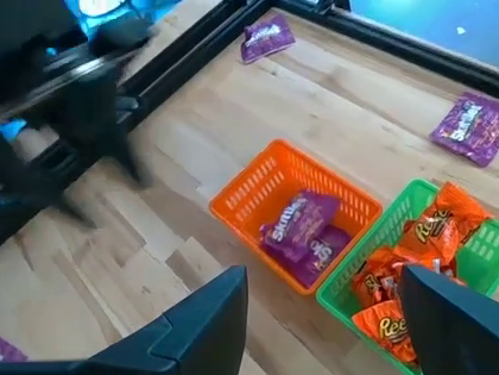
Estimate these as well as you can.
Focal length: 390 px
would 73 cm of forward travel leave the gripper short of the orange bucket @ (248, 204)
A) Yes
B) No
B
Say how far the tool tip is from the bright green square plastic bucket @ (490, 255).
A) 21.7 cm
B) 30.5 cm
B
Check whether the purple candy packet @ (302, 222) sits less than 50 cm away from the jaw tips.
A) No
B) Yes
B
Are the gripper and the orange bucket @ (248, 204) aligned to within 5 cm?
A) No
B) Yes
A
